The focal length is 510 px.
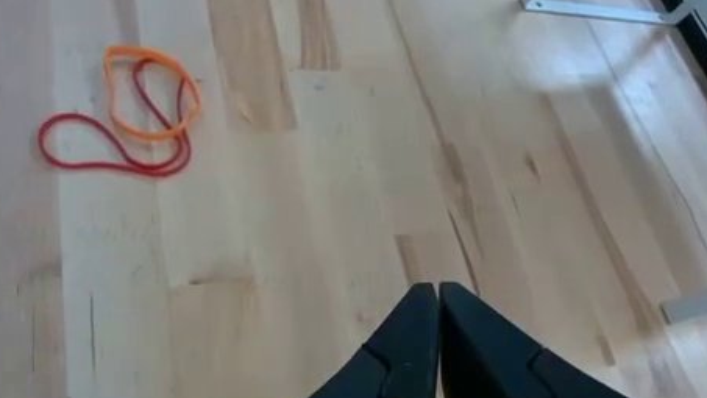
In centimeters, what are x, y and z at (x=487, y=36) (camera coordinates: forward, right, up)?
(43.2, 11.5, 13.8)

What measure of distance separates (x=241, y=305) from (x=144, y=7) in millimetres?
206

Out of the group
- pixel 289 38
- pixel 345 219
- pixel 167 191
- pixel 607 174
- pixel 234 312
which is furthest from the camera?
pixel 607 174

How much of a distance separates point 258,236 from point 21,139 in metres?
0.130

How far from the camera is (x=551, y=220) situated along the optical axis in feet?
1.173

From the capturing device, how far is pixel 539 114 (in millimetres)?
405

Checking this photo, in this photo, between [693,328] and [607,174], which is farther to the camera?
[607,174]

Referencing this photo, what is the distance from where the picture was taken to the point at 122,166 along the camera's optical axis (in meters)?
0.287

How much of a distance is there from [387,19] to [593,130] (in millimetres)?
194

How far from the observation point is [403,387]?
0.062 m

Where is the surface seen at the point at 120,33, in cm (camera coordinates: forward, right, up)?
(32.9, -14.1, 10.1)

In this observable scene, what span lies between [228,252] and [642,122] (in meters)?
0.378

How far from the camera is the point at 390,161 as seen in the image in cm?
34.1

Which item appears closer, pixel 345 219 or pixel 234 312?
pixel 234 312

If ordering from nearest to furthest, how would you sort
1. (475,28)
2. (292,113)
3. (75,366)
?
(75,366) → (292,113) → (475,28)

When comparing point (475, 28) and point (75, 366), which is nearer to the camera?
point (75, 366)

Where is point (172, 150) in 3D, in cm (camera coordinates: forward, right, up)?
(30.1, -10.2, 2.7)

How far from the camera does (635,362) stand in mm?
321

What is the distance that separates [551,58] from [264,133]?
273 millimetres

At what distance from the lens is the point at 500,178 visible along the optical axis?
36.2cm

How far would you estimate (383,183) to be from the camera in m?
0.331

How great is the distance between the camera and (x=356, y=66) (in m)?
0.372

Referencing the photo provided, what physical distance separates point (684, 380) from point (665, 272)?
0.266 feet
